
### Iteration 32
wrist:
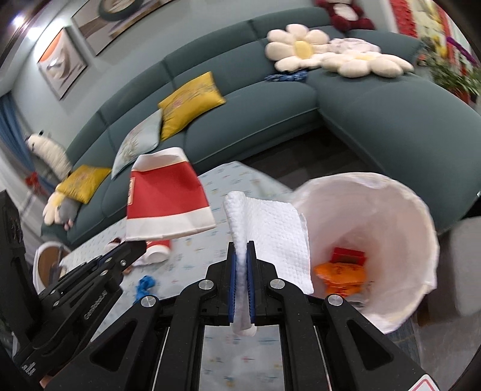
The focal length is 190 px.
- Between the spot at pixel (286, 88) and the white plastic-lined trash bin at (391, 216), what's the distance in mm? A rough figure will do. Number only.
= 792
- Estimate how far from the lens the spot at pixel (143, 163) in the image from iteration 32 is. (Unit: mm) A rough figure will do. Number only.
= 162

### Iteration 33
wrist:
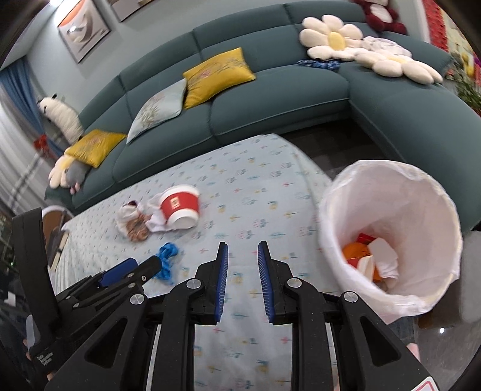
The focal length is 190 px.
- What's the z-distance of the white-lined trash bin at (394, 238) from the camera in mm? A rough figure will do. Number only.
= 328
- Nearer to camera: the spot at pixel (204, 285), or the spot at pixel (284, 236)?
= spot at pixel (204, 285)
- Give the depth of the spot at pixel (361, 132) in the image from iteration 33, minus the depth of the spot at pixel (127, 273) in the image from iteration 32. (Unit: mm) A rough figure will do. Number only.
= 537
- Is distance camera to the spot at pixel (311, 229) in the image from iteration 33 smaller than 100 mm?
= No
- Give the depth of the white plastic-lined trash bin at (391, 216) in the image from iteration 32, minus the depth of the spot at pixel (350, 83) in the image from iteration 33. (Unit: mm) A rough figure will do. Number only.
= -371
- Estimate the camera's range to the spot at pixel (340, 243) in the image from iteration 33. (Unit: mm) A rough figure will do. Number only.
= 362
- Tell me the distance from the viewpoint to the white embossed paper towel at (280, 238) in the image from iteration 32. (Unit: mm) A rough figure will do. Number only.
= 146
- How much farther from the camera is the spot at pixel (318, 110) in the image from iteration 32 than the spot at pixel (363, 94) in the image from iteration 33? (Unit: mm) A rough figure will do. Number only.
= 192
